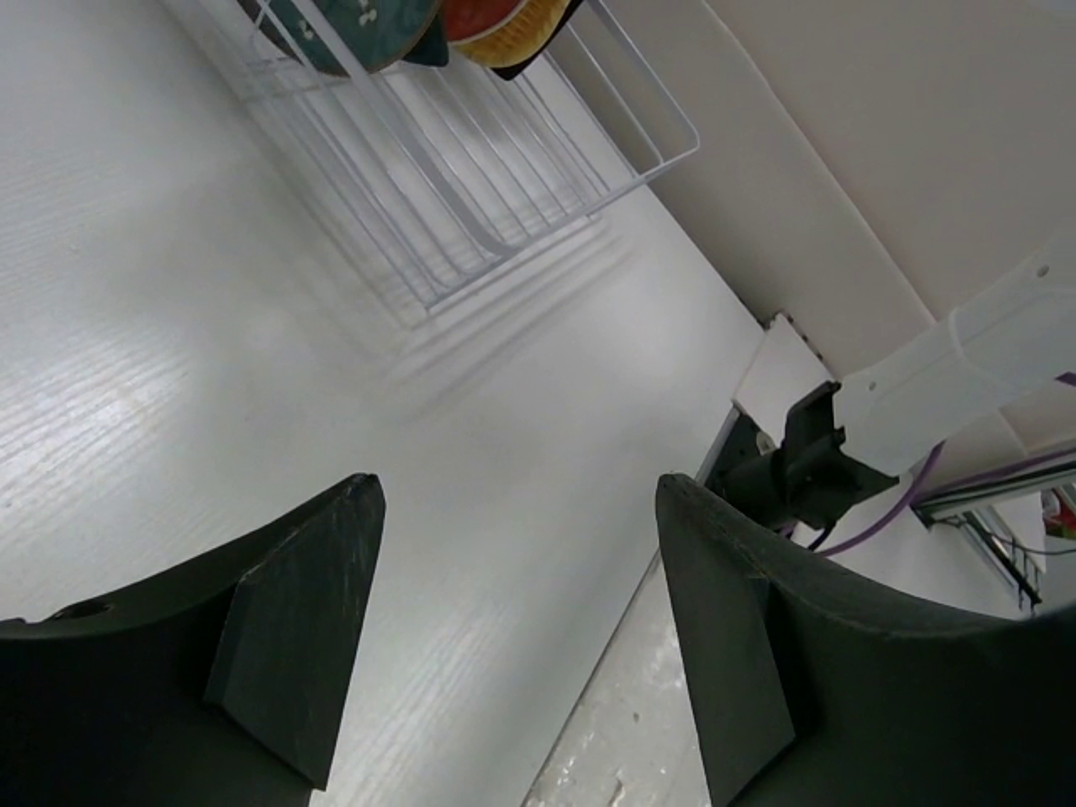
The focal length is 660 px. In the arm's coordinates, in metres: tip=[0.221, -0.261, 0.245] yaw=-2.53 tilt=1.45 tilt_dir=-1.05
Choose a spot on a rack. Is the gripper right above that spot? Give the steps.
Rack: pixel (434, 219)
Going straight down, the gripper lands at: (256, 650)
Error right in the image ~ 0.063 m
Error up in the image ~ 0.323 m
Image right, in the arm's axes = (cos(yaw), sin(yaw)) = (cos(-2.53), sin(-2.53)) = (-0.819, -0.574)
Image up, in the arm's axes = (-sin(yaw), cos(yaw)) = (0.574, -0.819)
Move = error right * image right + error up * image up = 0.063 * (-0.819, -0.574) + 0.323 * (0.574, -0.819) = (0.134, -0.301) m
Goal = tip + move = (0.221, -0.261) + (0.134, -0.301) = (0.355, -0.562) m
Length of the move = sqrt(0.134**2 + (-0.301)**2) = 0.329 m
Lined up (within 0.02 m)? 0.329 >= 0.02, so no
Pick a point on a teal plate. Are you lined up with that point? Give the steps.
Teal plate: pixel (379, 32)
Going straight down, the gripper lands at: (256, 650)
Error right in the image ~ -0.030 m (measured parallel to the ground, though from here the point appears right of the landing spot)
Error up in the image ~ 0.320 m
Image right, in the arm's axes = (cos(yaw), sin(yaw)) = (cos(-2.53), sin(-2.53)) = (-0.819, -0.574)
Image up, in the arm's axes = (-sin(yaw), cos(yaw)) = (0.574, -0.819)
Move = error right * image right + error up * image up = -0.030 * (-0.819, -0.574) + 0.320 * (0.574, -0.819) = (0.208, -0.245) m
Goal = tip + move = (0.221, -0.261) + (0.208, -0.245) = (0.429, -0.506) m
Length of the move = sqrt(0.208**2 + (-0.245)**2) = 0.321 m
Lined up (within 0.02 m)? 0.321 >= 0.02, so no
